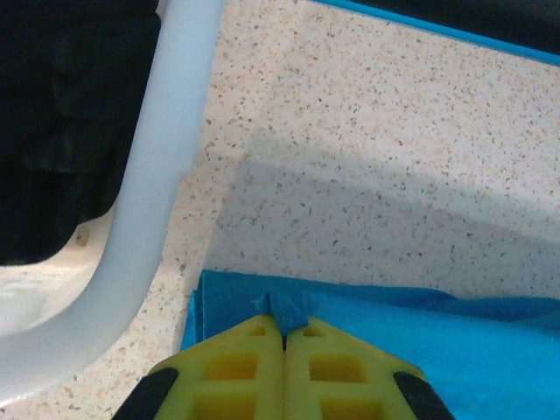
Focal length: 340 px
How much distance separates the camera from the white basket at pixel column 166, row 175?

Roughly 9.4 centimetres.

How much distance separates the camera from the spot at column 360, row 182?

Roughly 22.7 centimetres.

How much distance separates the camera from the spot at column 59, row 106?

Roughly 12.8 centimetres.

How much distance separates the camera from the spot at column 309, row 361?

Roughly 6.8 centimetres.

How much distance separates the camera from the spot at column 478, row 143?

Roughly 26.0 centimetres.

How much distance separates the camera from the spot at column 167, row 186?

Roughly 9.3 centimetres.

